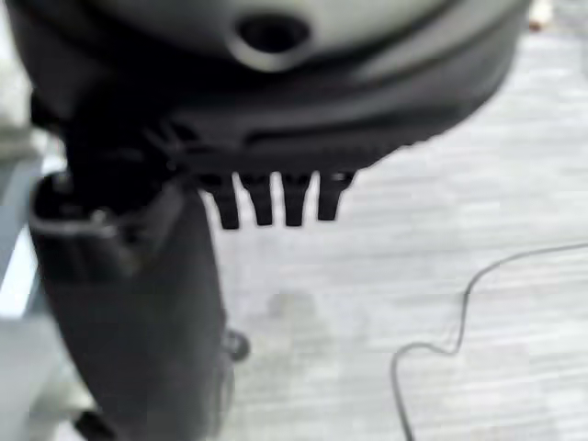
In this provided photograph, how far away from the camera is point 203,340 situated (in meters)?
0.076

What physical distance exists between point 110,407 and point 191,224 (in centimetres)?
5.1

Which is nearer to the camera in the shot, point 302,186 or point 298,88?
point 298,88

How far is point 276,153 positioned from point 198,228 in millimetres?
26

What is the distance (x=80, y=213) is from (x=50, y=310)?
21 mm

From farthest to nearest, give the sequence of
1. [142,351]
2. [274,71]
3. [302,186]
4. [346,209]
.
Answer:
[346,209], [302,186], [142,351], [274,71]

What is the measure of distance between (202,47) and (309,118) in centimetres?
1.8

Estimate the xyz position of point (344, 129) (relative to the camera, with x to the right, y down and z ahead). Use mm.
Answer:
(9, -17, 47)

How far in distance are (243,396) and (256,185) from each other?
50.5cm

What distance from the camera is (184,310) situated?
6.6 centimetres

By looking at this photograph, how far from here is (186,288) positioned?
0.065 meters

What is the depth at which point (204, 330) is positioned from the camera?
75 mm

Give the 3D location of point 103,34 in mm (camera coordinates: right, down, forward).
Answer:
(-26, -27, 37)

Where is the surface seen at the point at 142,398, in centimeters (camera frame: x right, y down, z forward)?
(-3.8, 4.3, 7.1)

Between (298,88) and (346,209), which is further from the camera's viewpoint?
(346,209)

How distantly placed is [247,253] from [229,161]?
0.599 metres

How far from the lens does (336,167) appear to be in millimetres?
62

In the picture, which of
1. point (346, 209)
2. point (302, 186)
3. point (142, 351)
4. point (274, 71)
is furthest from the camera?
point (346, 209)

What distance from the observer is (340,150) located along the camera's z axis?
0.175 ft

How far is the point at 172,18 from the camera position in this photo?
37 mm

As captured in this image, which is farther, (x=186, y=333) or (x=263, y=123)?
(x=186, y=333)

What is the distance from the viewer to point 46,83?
0.042m

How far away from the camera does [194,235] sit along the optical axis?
0.063 m
